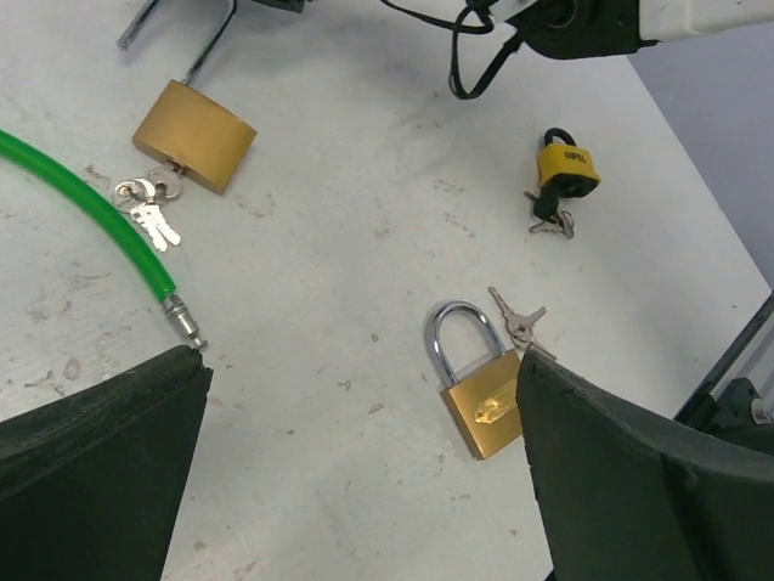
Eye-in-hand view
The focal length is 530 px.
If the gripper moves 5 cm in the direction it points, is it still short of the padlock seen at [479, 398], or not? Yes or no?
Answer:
yes
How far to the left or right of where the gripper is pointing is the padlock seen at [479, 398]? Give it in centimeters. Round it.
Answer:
7 cm right
